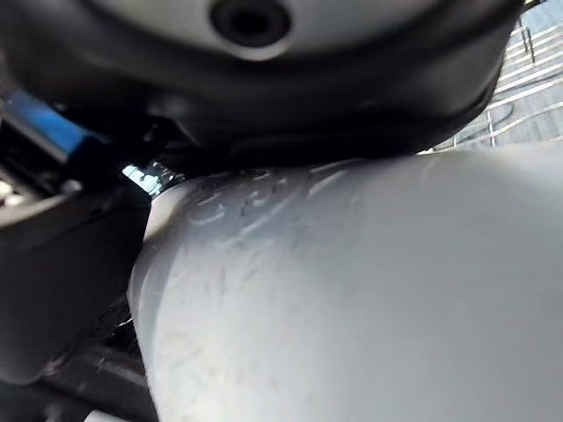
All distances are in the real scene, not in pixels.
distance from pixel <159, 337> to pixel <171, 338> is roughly 0.4cm
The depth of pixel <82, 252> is 6.0cm.
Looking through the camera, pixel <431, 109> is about 5.7cm away.
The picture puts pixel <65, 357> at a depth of 6.5cm.
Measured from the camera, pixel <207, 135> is 6.1cm away.
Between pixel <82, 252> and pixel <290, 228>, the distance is 4.8cm.
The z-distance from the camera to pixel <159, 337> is 6.8cm.
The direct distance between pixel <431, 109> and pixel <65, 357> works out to 10.3cm.
